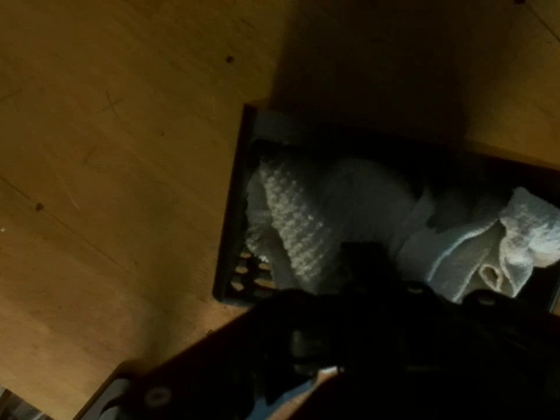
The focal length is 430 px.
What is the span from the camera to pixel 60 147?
0.295 metres

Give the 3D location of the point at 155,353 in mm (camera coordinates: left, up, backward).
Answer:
(98, -113, -339)

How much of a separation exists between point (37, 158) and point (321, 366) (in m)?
0.262

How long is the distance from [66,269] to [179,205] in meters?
0.103

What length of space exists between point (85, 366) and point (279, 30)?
0.965 feet

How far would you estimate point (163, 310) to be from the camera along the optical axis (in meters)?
0.327

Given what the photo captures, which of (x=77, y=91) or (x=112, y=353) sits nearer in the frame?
(x=77, y=91)

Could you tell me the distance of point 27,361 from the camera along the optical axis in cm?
34.7

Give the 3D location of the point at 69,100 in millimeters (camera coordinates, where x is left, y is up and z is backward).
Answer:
(139, 72, -285)

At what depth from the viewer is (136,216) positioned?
0.306 m

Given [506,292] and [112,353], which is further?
[112,353]

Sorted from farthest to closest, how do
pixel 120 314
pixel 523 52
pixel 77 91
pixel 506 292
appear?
pixel 120 314 > pixel 77 91 > pixel 523 52 > pixel 506 292

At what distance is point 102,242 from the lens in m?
0.314

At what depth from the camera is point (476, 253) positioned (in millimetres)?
162

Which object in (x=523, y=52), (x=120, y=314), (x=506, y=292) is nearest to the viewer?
(x=506, y=292)

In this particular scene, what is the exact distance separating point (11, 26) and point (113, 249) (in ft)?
0.519

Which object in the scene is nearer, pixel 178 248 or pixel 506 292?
pixel 506 292

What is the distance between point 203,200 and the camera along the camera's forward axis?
300mm

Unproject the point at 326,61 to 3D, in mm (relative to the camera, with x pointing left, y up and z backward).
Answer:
(-29, 93, -268)

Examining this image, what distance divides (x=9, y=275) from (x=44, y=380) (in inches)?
3.71

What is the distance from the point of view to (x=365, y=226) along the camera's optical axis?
0.164 m

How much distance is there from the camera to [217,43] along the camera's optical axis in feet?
0.883

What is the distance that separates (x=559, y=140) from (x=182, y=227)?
0.848 feet
